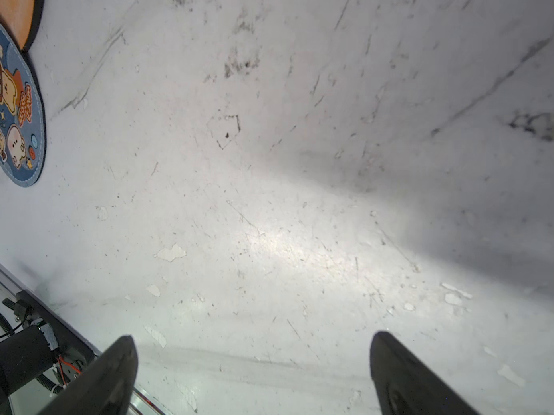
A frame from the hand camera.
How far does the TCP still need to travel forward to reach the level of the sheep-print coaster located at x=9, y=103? 25.4 cm
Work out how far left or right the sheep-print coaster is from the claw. 27.9 cm left
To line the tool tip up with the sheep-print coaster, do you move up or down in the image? Up
